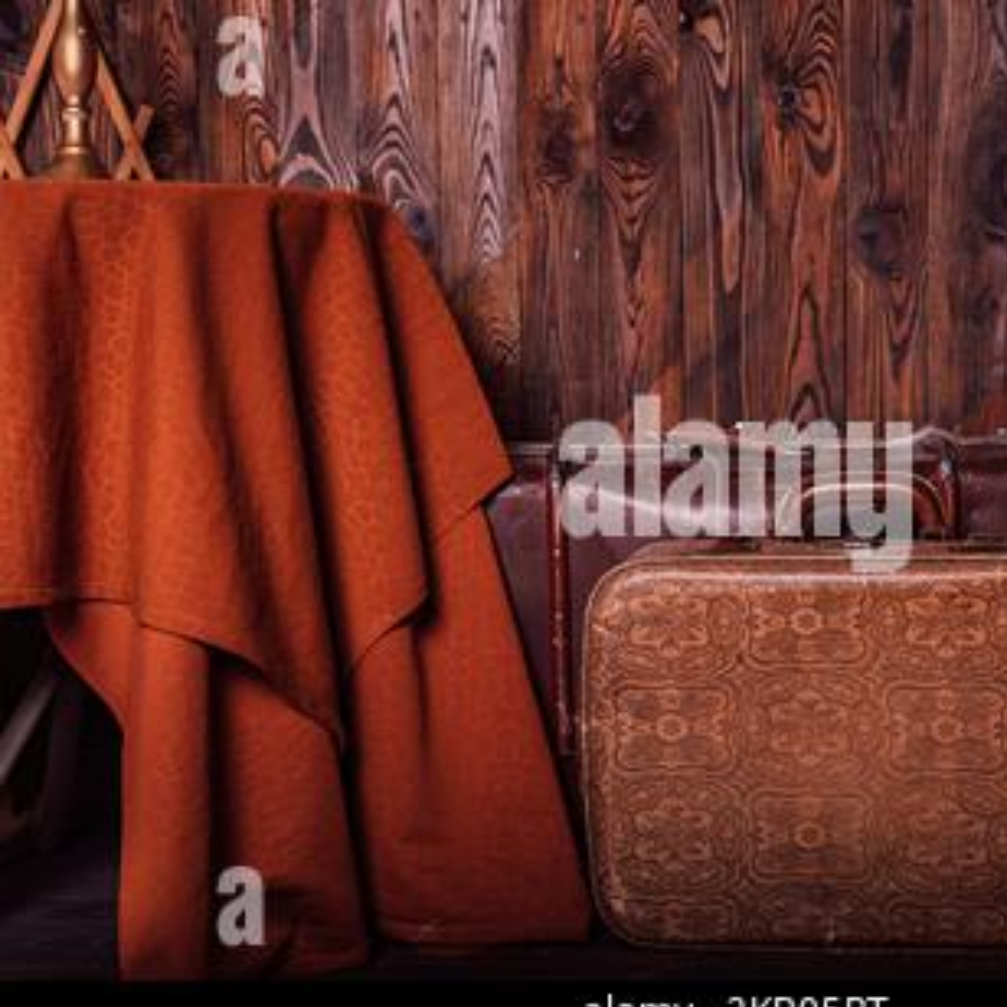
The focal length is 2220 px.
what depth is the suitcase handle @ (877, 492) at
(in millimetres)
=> 1914 millimetres.
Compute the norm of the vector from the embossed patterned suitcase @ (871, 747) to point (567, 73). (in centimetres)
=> 87.9 centimetres.
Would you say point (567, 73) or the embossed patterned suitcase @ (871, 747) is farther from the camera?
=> Point (567, 73).
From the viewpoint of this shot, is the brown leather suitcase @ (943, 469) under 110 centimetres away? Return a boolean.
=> False
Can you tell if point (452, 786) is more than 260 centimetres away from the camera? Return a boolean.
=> False
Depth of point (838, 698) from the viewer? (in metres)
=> 1.786 metres.
